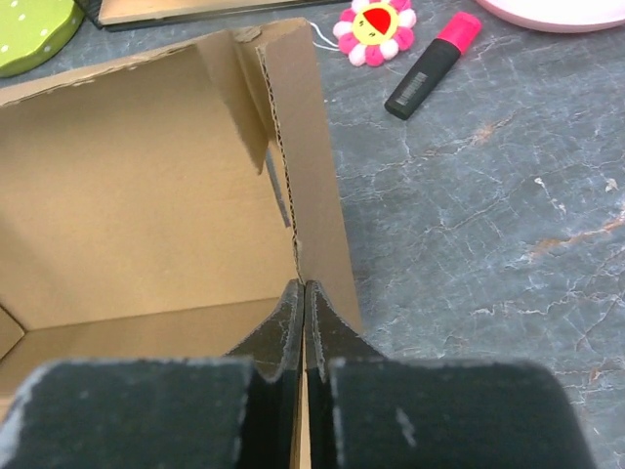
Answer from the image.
Should an alarm that triggers when the pink marker located at (456, 36) is right of the gripper in the camera view stay silent? Format: JSON
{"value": "no"}
Does the left half of the photo contain more or less of the pink marker located at (456, 36) than the right half? Format: JSON
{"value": "less"}
To tow the box located at (150, 244) closer to the centre of the photo, which side of it should the rope be tied to, right or left? Format: JSON
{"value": "right"}
